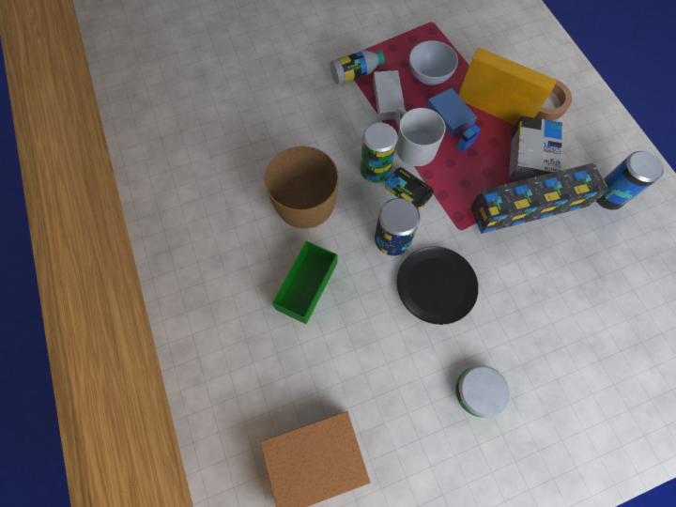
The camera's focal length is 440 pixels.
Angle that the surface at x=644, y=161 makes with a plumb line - 90°
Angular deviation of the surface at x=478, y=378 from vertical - 90°
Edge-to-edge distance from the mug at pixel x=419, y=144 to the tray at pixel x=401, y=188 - 2.0 cm
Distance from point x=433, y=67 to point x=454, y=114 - 15.5 cm
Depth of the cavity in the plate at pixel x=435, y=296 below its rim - 0.8 cm
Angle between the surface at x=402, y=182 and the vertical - 90°
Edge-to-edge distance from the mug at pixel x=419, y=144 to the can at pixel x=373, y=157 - 2.6 cm
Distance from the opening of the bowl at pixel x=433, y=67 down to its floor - 5.2 cm
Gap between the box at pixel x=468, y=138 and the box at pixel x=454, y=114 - 2.3 cm
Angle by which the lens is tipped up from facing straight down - 21°
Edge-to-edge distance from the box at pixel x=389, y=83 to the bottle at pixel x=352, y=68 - 0.7 cm
